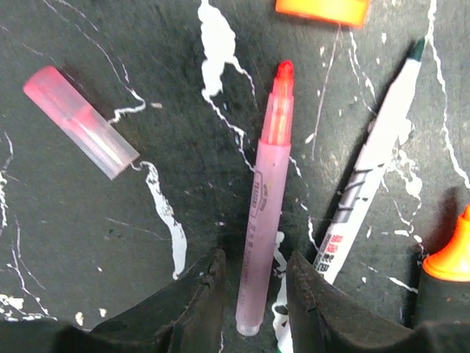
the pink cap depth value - 11.8 cm
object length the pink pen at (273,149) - 10.5 cm
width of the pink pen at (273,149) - 1.0 cm
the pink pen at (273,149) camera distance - 12.3 cm
